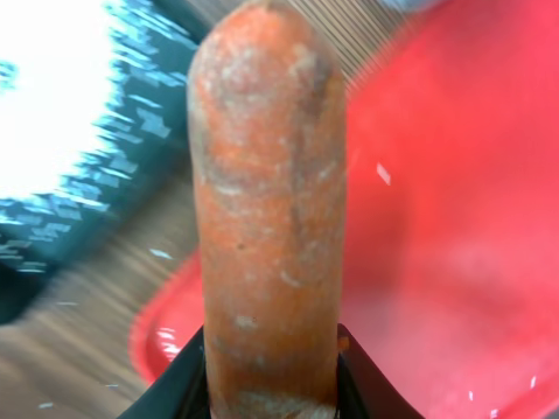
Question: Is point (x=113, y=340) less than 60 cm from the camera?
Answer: yes

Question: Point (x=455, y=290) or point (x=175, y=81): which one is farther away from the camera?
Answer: point (x=455, y=290)

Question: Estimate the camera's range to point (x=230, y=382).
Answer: ~7 cm

